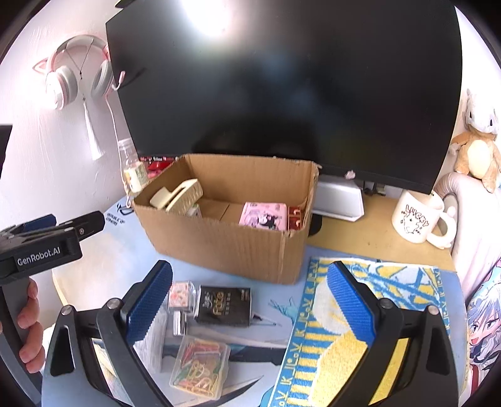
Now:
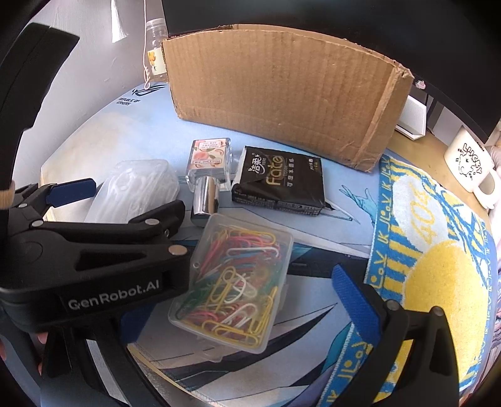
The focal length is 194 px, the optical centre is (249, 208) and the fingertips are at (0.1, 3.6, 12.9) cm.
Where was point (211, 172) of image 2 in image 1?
[181, 308]
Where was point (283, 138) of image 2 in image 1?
[226, 272]
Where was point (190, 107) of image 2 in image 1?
[163, 249]
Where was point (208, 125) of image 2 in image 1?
[177, 259]
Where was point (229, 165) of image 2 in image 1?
[191, 302]
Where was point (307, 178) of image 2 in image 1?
[238, 307]
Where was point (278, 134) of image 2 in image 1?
[222, 270]
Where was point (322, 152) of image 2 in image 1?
[254, 278]
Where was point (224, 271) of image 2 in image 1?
[194, 362]
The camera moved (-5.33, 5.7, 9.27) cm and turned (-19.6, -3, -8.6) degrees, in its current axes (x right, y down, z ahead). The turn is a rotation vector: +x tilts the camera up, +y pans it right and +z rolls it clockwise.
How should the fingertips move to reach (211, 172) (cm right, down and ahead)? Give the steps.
In image 1: (181, 308)
Lens distortion: too large to triangulate
Depth ~ 13.2 cm
Right of the camera ~ -2.6 cm
Down from the camera ~ -2.6 cm
From the fingertips = (right, down, depth) - fingertips = (-2.6, -2.6, 13.2) - (0.1, 3.6, 12.9) = (-2.7, -6.2, 0.3) cm
Would the fingertips close on that exact spot? no
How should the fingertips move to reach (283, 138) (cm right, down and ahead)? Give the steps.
In image 1: (226, 272)
Lens distortion: too large to triangulate
Depth ~ 16.8 cm
Right of the camera ~ 3.1 cm
Down from the camera ~ -6.4 cm
From the fingertips = (right, down, depth) - fingertips = (3.1, -6.4, 16.8) - (0.1, 3.6, 12.9) = (3.0, -10.0, 3.9) cm
Would the fingertips close on that exact spot? no
